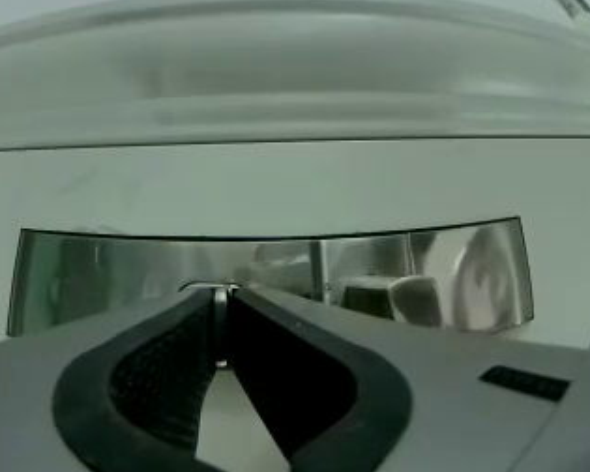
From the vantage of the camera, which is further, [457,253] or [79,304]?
[457,253]

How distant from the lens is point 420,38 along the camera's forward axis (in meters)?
0.171

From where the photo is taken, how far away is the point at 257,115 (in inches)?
6.29

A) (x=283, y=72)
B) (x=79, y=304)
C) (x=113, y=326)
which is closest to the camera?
(x=113, y=326)

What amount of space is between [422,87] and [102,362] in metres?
0.221

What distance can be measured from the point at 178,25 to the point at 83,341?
187 millimetres

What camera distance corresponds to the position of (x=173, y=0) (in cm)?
13.8

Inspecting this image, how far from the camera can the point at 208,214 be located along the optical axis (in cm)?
15.1

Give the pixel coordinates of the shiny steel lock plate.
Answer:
[409, 274]

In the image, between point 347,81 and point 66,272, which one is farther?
point 347,81

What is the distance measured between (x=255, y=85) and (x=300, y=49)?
0.129ft

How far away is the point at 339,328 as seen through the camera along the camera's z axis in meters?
0.083

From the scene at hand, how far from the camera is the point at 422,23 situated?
0.556ft

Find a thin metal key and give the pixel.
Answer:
(221, 326)

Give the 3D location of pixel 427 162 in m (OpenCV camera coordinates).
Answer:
(0.088, -0.044, 0.180)

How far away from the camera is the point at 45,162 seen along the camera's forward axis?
0.442 ft

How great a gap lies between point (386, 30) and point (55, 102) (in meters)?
0.241

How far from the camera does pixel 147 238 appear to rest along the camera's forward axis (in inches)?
5.61

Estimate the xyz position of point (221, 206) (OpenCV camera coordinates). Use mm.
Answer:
(-40, -15, 153)
